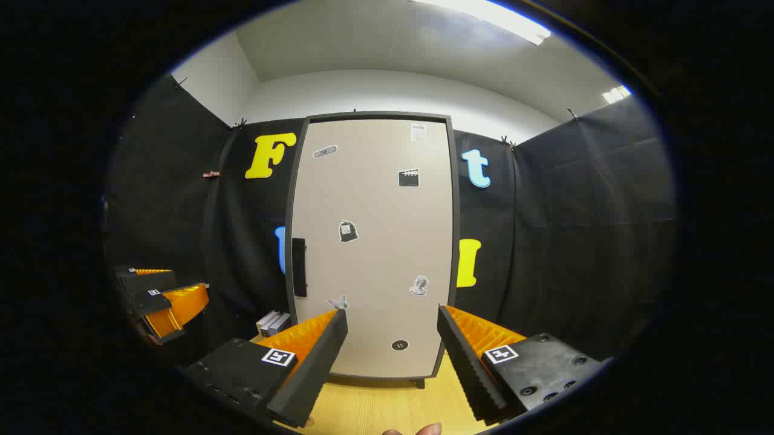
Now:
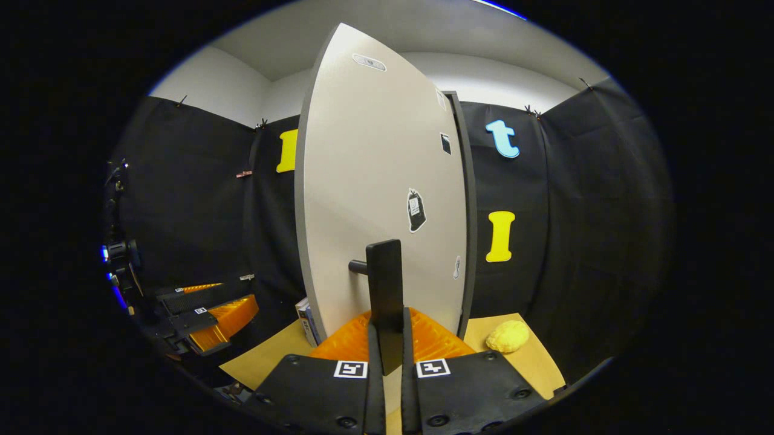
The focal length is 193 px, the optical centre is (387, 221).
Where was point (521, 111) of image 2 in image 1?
[497, 141]
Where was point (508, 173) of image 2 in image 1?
[478, 202]
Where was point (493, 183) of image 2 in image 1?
[461, 211]
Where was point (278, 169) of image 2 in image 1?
[247, 174]
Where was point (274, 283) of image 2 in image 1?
[229, 296]
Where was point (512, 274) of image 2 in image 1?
[474, 299]
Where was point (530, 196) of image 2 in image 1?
[496, 225]
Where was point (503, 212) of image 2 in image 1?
[470, 240]
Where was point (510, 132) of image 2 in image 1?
[484, 161]
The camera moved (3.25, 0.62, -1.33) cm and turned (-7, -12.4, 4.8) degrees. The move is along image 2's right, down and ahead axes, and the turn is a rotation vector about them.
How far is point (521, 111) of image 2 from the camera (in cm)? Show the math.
In image 1: (497, 141)
Lens distortion: too large to triangulate
Depth ≈ 75.8 cm
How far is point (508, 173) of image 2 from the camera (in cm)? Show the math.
In image 1: (478, 202)
Lens distortion: too large to triangulate
Depth ≈ 78.0 cm
